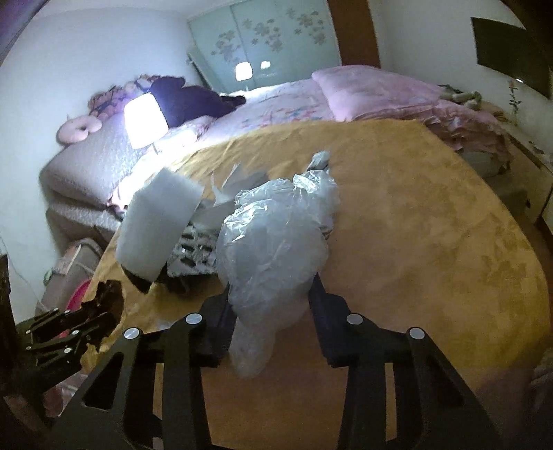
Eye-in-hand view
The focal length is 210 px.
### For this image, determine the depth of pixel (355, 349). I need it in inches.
About 2.4 in

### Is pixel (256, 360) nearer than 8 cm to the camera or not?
No

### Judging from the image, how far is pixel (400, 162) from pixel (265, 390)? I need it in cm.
About 30.6 cm

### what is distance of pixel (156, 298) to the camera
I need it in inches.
About 7.3 in

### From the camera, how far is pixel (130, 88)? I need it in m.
About 1.176 m

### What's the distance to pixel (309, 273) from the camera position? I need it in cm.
About 10.5 cm

